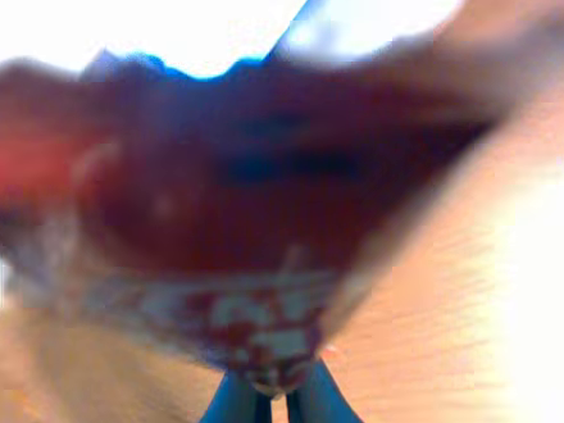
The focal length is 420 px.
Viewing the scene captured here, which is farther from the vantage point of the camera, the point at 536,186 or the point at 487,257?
the point at 487,257

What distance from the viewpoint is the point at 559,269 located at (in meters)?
0.180

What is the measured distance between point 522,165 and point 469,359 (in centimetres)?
10.5

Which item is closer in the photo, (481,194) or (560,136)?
(560,136)

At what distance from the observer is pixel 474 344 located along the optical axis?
0.213 m

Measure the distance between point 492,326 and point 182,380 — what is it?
28.6 centimetres

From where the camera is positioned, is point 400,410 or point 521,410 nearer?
point 521,410

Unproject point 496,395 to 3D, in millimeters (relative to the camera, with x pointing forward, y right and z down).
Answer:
(217, 110, 94)

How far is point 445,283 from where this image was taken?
0.210 metres

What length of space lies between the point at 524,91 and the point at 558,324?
0.104 meters

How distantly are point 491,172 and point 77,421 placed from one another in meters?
0.661

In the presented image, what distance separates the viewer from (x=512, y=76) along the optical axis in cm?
16.4

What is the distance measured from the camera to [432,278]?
21.3cm

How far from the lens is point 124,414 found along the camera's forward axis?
1.622 feet

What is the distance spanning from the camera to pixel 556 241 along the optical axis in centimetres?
17.7

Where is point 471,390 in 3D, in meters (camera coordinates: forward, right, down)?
(0.224, 0.100, 0.095)

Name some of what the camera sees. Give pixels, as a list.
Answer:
- packet (191, 223)

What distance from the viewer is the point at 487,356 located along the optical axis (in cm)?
21.2
